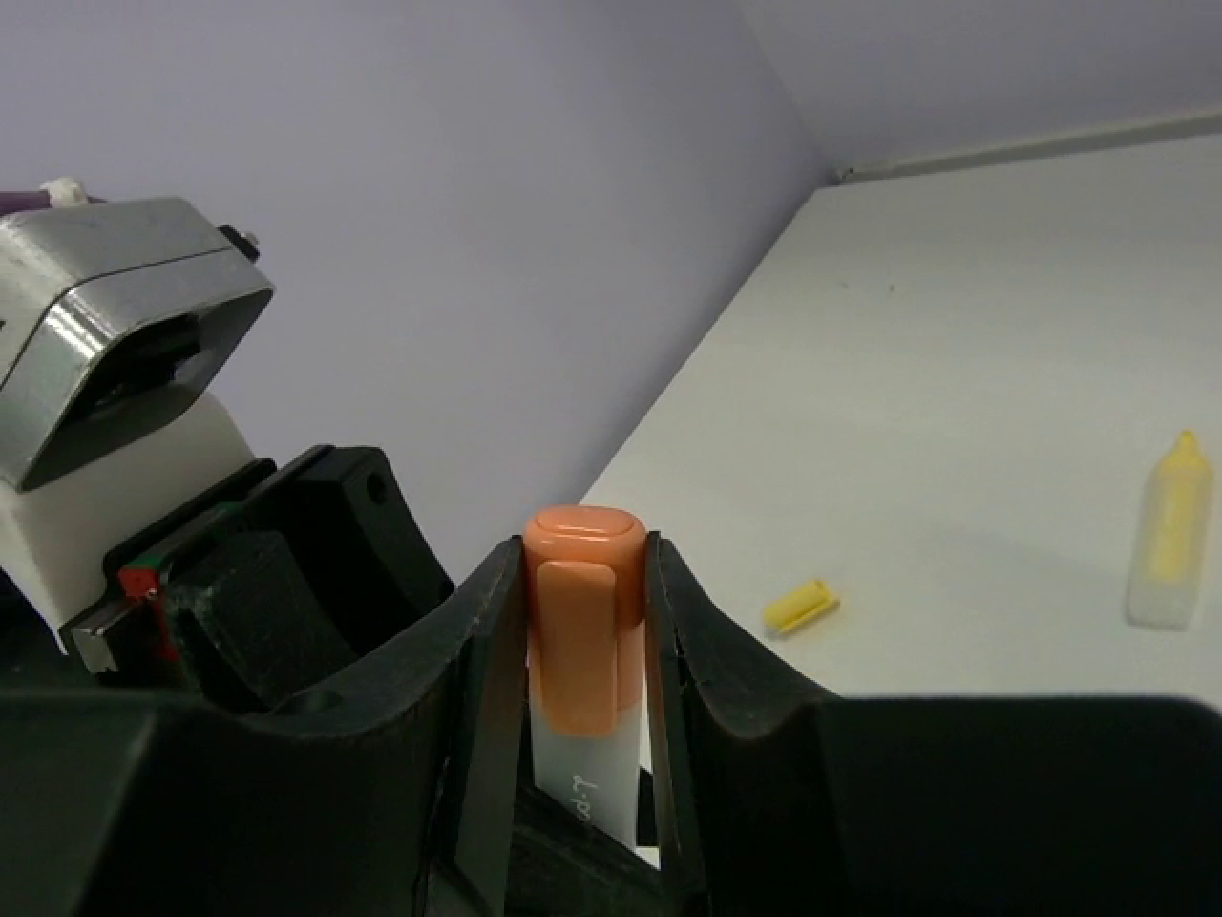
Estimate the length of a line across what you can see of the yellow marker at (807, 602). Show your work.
Real size ≈ 4.2 cm
Edge pixels: (766, 624), (831, 590)
Size in pixels = √((831 - 766)² + (624 - 590)²) = 73 px
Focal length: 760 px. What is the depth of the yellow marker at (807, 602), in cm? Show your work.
Distance = focal length · real size / size in pixels = 760 · 4.2 / 73 = 43.7 cm
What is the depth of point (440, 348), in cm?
61.4
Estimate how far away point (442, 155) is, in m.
0.581
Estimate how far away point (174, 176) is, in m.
0.504
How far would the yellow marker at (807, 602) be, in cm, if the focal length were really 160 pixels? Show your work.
Distance = focal length · real size / size in pixels = 160 · 4.2 / 73 = 9.2 cm
